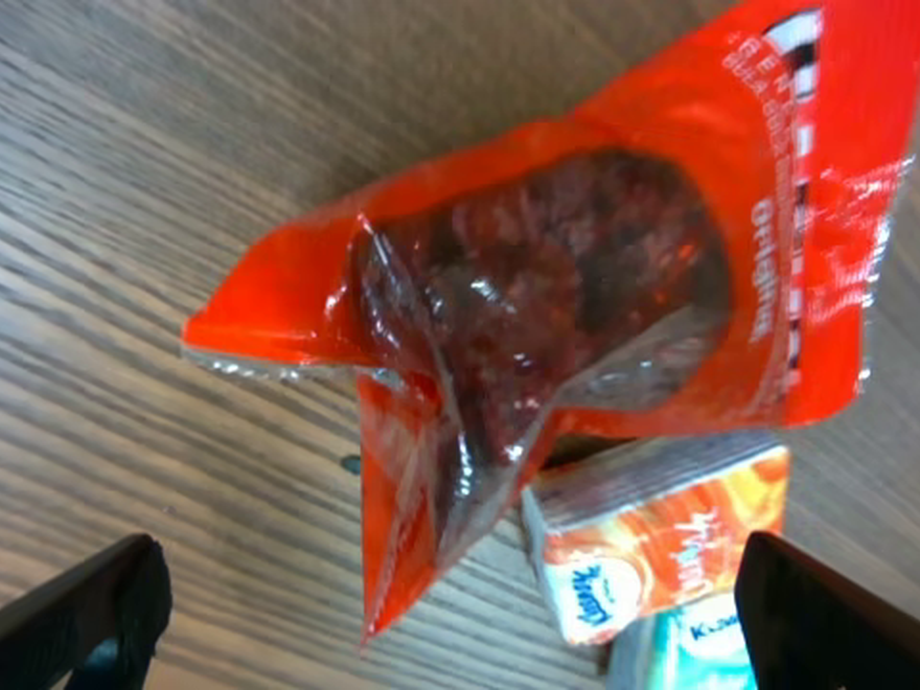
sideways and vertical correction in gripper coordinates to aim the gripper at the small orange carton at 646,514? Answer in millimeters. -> The sideways and vertical offset from the gripper's axis to the small orange carton at 646,514 is 52 mm right and 40 mm down.
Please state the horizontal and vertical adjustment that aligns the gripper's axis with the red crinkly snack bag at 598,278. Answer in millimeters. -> The sideways and vertical offset from the gripper's axis to the red crinkly snack bag at 598,278 is 27 mm right and 34 mm up.
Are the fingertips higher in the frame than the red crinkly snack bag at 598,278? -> No.
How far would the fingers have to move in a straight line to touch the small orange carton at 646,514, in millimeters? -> Straight-line range from the fingertips to the small orange carton at 646,514: 88 mm.
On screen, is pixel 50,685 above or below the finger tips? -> Pixel 50,685 appears below the finger tips in the picture.
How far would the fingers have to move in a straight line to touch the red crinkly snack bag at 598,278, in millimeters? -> Straight-line range from the fingertips to the red crinkly snack bag at 598,278: 57 mm.
